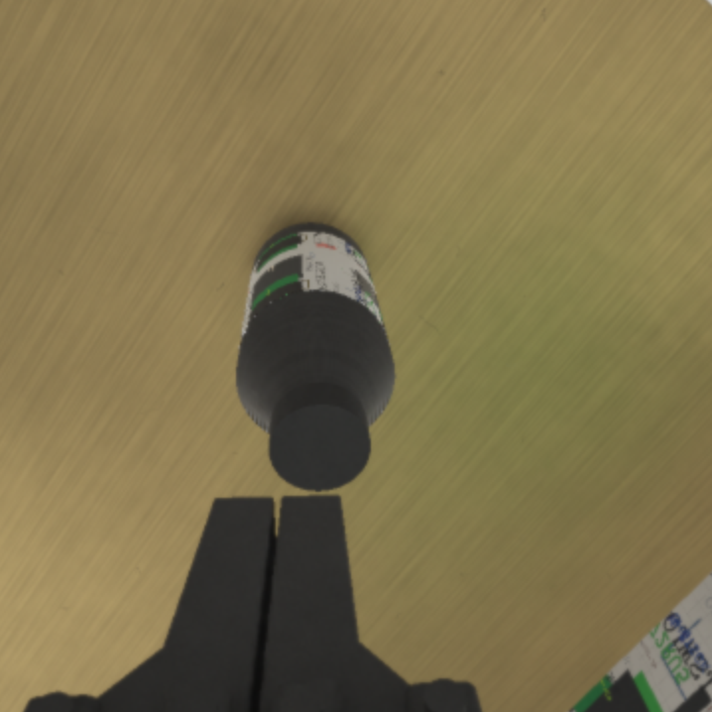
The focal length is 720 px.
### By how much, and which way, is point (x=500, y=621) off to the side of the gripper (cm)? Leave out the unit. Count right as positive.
10.4

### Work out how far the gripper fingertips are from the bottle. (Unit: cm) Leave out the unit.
11.4

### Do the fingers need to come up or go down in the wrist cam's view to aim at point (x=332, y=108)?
up

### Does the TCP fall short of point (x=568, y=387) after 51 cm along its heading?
nope

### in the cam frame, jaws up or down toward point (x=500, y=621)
down

